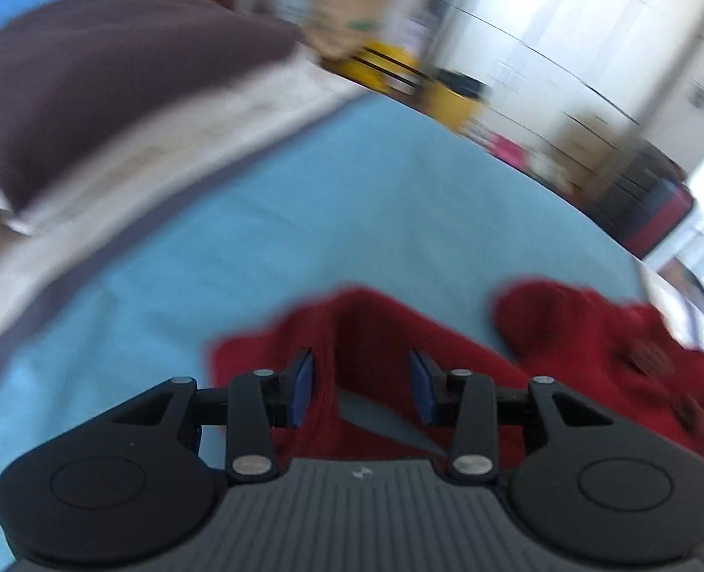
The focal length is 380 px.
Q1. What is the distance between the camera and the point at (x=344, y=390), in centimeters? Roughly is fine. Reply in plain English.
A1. In camera coordinates, the point at (x=344, y=390) has a depth of 22 cm.

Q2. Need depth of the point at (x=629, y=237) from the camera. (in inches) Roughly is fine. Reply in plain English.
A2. The point at (x=629, y=237) lies at roughly 39 in from the camera.

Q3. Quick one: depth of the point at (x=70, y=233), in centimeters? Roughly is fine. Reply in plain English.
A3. From the lens, the point at (x=70, y=233) is about 21 cm away.

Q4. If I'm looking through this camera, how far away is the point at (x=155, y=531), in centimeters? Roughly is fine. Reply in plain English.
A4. Measured from the camera, the point at (x=155, y=531) is 4 cm away.

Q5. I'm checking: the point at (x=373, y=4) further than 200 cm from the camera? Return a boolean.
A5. false

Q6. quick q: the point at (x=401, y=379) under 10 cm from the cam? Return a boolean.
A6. false

